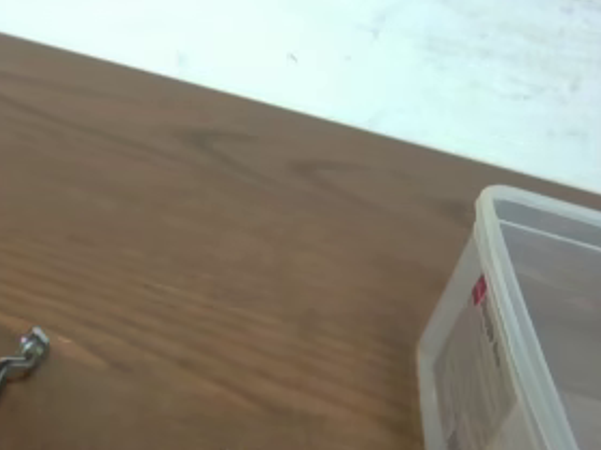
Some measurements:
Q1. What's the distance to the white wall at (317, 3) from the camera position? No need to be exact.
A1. The white wall at (317, 3) sits about 56 cm away.

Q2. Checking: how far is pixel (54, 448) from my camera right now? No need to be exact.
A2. Pixel (54, 448) sits about 27 cm away.

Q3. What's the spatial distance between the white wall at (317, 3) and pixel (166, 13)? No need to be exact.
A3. About 12 cm apart.

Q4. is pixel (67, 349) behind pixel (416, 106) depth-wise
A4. No

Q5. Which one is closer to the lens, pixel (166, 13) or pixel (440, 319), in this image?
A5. Pixel (440, 319) is the nearer one.

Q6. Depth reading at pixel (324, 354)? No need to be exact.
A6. It's roughly 37 cm from the lens.

